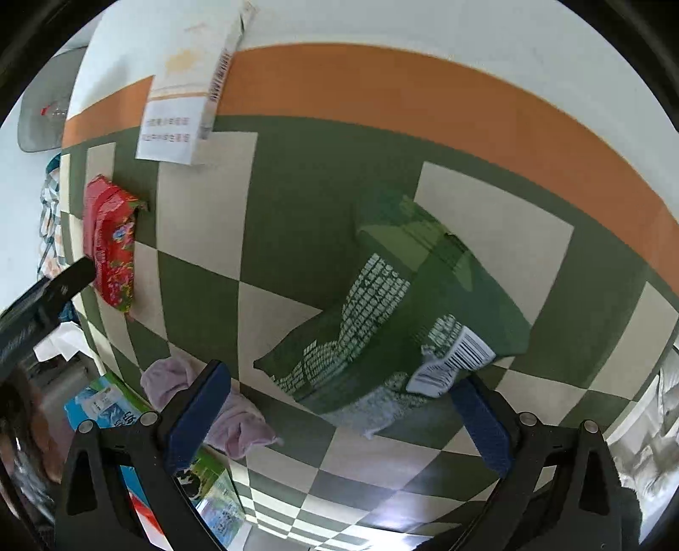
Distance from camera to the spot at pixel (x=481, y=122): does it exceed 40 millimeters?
Yes.

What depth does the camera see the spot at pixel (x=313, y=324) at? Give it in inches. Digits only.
5.0

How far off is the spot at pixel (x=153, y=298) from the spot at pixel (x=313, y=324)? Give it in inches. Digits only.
5.4

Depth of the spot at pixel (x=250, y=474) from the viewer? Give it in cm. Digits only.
24.0

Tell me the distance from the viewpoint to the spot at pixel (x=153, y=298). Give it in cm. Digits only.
16.7

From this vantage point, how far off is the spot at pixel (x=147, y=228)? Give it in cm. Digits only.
14.4

